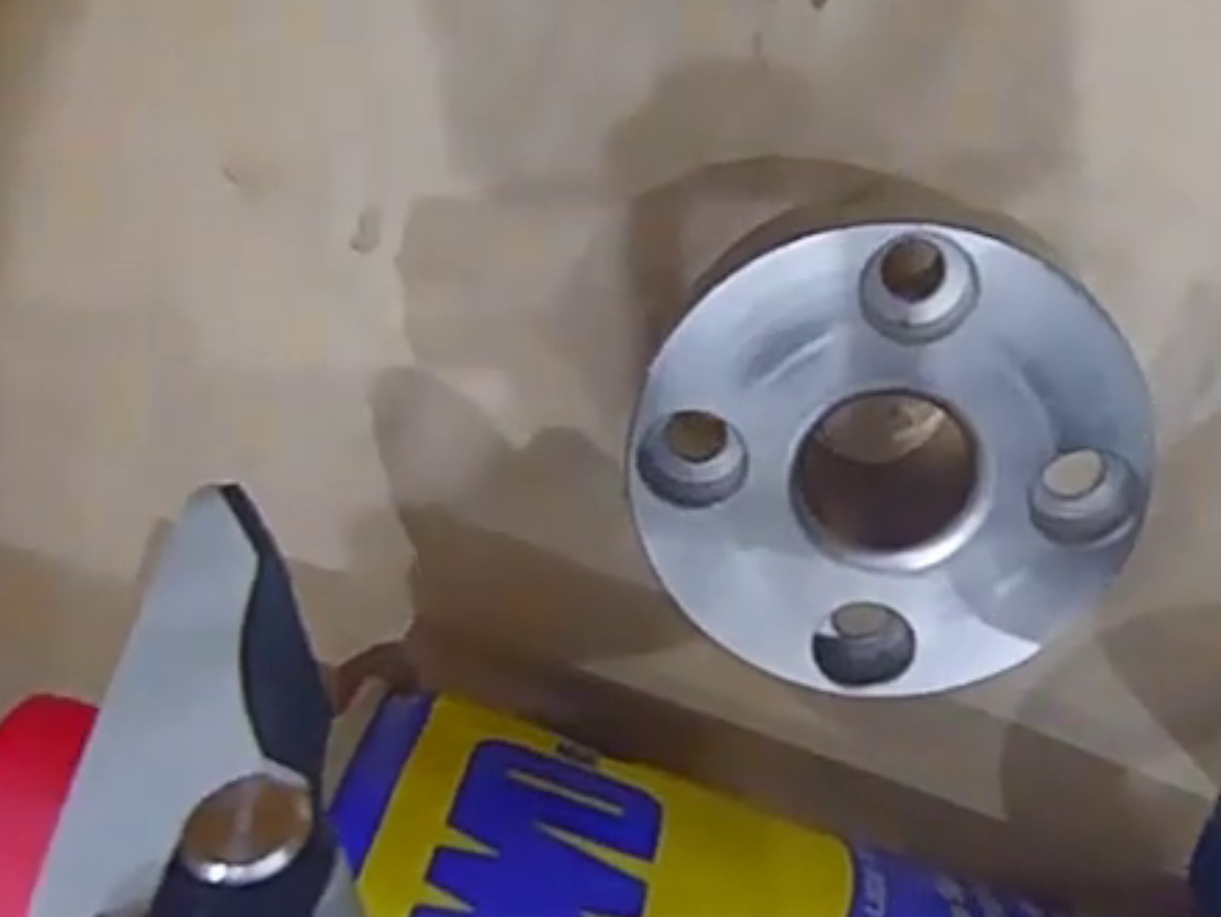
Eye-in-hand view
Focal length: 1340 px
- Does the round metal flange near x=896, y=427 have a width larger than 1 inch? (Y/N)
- Y
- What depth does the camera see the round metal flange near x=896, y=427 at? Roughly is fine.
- Approximately 15 centimetres.
